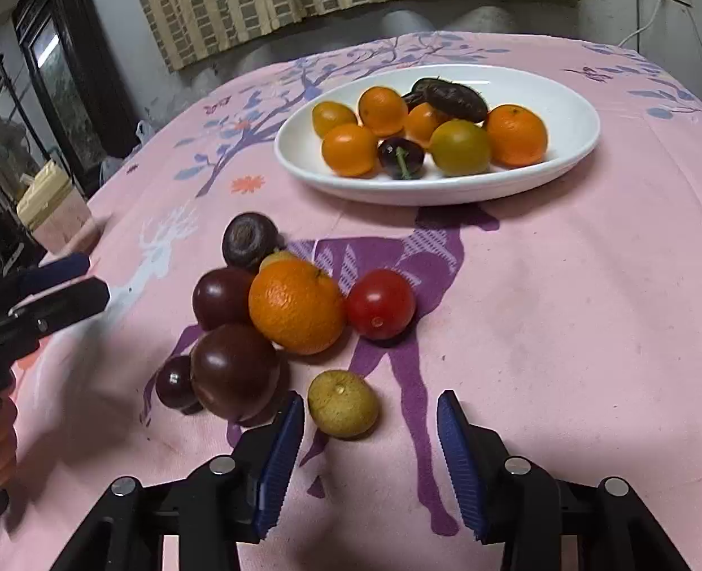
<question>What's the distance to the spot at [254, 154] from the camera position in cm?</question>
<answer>33.4</answer>
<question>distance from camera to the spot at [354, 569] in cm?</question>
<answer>9.0</answer>
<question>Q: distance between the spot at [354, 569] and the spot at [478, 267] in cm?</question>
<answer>14.3</answer>
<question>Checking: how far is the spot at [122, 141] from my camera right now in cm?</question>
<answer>127.5</answer>
